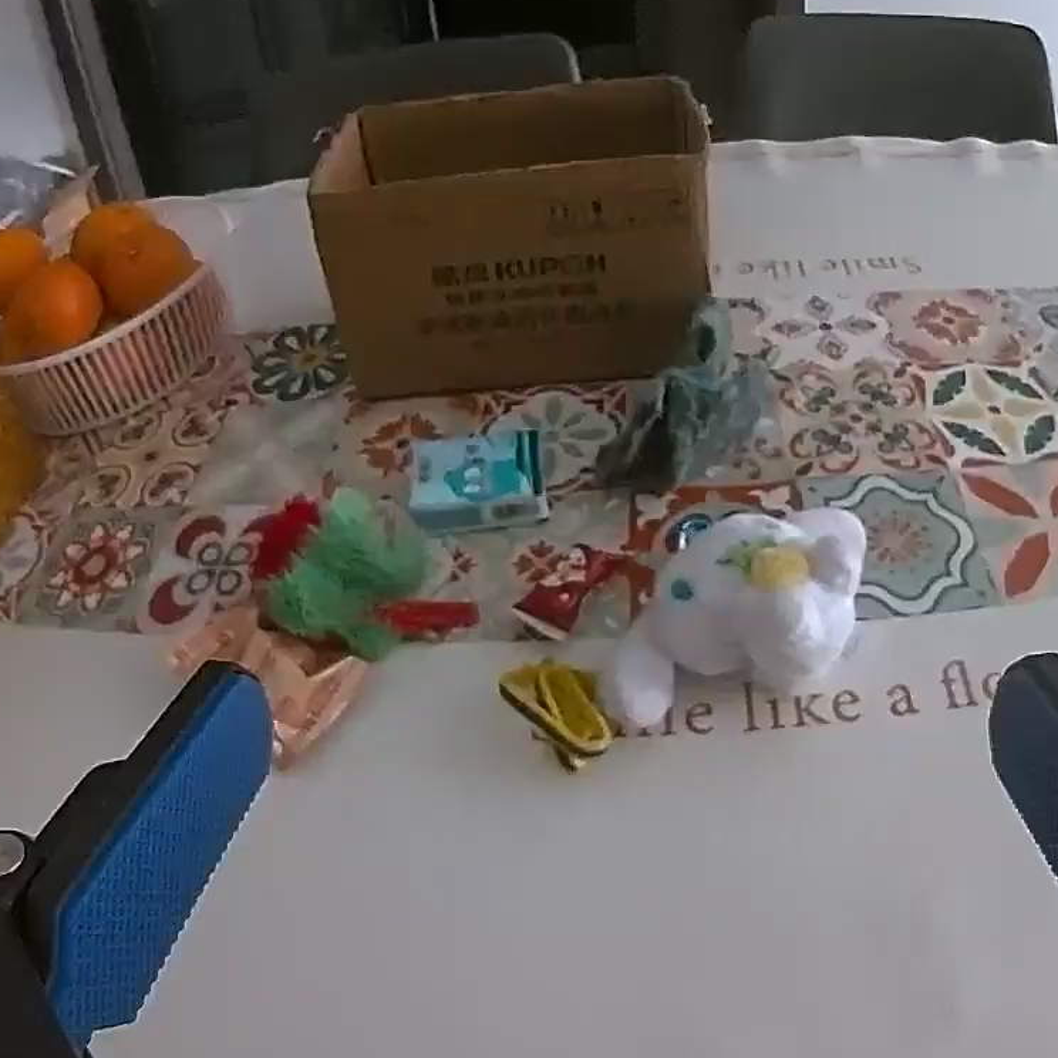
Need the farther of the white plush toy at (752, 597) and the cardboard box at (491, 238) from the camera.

The cardboard box is farther.

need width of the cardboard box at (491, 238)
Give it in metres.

0.23 m, roughly.

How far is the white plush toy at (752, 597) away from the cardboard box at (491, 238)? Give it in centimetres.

Close to 26 cm.

